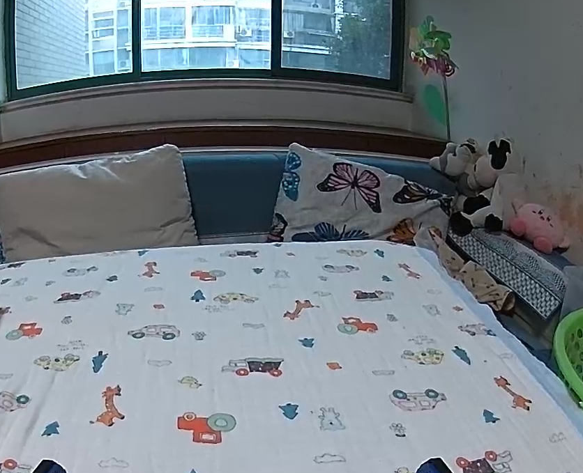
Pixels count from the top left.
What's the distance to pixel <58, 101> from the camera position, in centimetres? Approximately 175.2 cm.
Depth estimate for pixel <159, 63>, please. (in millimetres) I'd say 1968 mm.
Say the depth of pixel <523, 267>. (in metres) Maybe 1.157 m.
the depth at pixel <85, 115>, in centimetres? 179.9 cm from the camera.
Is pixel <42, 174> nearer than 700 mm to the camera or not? No.
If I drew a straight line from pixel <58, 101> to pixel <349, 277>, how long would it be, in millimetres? About 1788 mm.
